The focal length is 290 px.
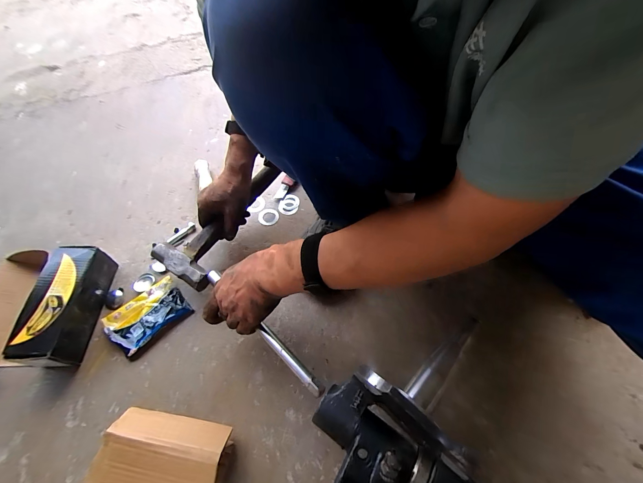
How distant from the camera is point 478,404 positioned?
1.349 ft

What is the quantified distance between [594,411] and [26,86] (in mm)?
1584

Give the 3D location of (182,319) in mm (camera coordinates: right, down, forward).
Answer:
(-229, 130, 474)

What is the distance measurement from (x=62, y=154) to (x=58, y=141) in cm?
5.1

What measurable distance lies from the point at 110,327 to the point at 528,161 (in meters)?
0.568

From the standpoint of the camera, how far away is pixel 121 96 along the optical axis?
841mm

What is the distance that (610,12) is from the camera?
11.5 cm

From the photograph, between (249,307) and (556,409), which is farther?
(556,409)

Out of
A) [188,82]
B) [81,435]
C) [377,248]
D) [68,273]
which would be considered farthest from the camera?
[188,82]

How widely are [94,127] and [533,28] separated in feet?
3.177

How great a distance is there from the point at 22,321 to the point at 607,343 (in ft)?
2.779

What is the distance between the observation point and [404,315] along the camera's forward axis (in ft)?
1.573

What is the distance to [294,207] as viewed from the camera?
60.2 cm

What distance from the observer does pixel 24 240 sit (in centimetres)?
54.7

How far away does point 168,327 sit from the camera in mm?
464

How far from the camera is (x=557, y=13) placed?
12.5 cm

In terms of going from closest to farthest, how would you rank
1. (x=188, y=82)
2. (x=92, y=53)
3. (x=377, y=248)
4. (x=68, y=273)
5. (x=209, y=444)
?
(x=377, y=248) → (x=209, y=444) → (x=68, y=273) → (x=188, y=82) → (x=92, y=53)

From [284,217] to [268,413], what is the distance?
34.2cm

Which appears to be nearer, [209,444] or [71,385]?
[209,444]

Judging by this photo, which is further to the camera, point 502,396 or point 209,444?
point 502,396

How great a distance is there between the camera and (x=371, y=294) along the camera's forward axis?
0.494m

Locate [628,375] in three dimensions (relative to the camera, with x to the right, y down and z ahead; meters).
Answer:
(0.444, 0.193, 0.414)

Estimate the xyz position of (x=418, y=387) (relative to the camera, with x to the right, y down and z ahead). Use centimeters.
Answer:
(10.7, 16.1, 31.6)
